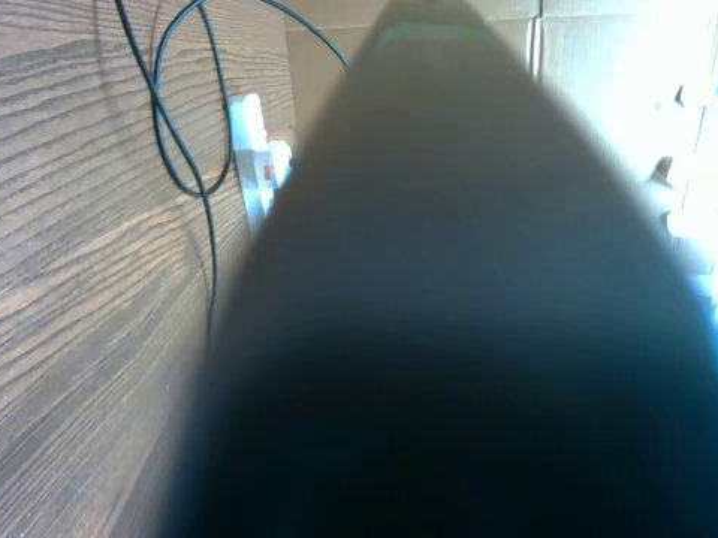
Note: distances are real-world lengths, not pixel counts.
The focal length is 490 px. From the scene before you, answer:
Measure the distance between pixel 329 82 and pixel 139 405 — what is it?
2.335 feet

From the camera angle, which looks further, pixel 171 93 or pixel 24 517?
pixel 171 93

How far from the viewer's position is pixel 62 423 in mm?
285

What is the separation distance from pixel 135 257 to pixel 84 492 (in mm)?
157

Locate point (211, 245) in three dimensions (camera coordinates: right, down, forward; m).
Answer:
(-0.148, -0.023, 0.500)

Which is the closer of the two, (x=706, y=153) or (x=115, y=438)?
(x=115, y=438)

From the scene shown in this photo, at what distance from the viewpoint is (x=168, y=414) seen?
1.325 ft

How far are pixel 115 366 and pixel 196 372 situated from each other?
0.414ft

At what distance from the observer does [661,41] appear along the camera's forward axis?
810 mm

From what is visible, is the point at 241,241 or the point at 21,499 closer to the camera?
the point at 21,499

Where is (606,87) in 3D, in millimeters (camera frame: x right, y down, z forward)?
(447, -328, 848)

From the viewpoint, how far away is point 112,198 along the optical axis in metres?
0.341

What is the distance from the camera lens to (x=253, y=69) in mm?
663

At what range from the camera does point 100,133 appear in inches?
13.01

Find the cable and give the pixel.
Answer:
(193, 142)

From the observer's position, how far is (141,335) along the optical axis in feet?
1.215

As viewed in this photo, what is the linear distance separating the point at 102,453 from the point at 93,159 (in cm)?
19.0

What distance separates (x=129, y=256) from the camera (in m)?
0.359
